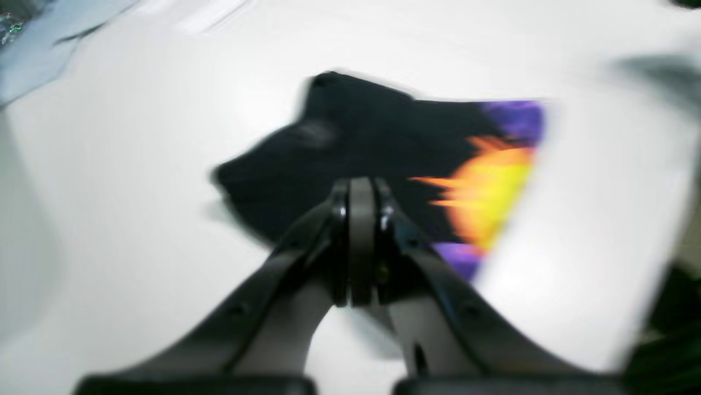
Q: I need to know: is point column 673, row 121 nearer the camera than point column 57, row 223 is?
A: Yes
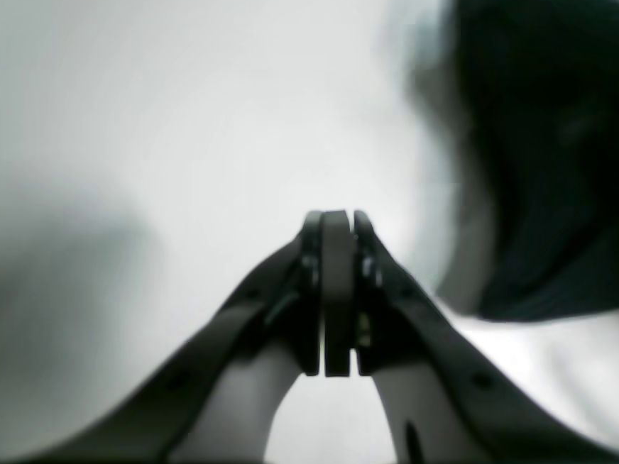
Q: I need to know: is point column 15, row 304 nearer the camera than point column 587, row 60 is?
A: Yes
